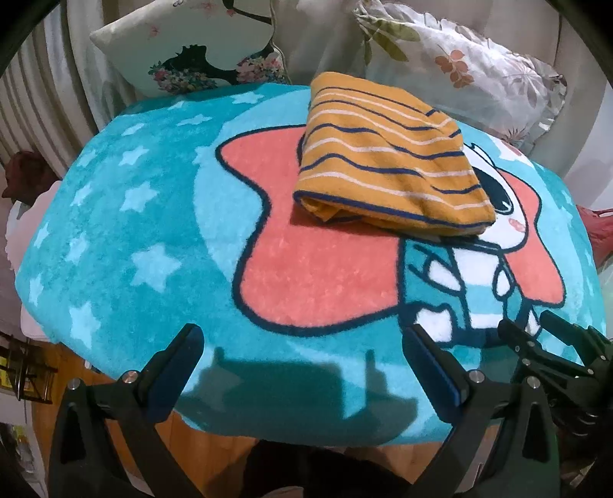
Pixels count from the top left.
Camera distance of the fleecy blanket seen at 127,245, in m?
0.201 m
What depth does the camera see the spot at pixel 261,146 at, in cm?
27.1 cm
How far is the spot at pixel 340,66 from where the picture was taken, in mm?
363 mm
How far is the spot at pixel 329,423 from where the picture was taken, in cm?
13.6 cm
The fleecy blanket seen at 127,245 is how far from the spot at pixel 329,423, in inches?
10.0 in
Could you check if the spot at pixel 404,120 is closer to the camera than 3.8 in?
no
